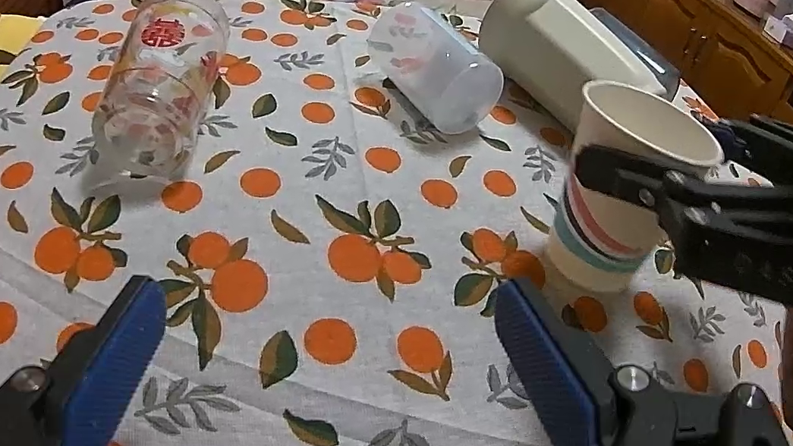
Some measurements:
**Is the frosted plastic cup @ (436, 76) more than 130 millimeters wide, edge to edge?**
No

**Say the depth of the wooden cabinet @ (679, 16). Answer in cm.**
128.6 centimeters, roughly.

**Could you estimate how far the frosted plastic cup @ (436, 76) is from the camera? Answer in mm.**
Estimated at 270 millimeters.

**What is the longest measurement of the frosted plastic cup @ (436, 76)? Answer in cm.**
Best guess, 9.5 centimeters.

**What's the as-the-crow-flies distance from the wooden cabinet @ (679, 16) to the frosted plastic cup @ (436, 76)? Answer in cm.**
About 163.0 centimeters.

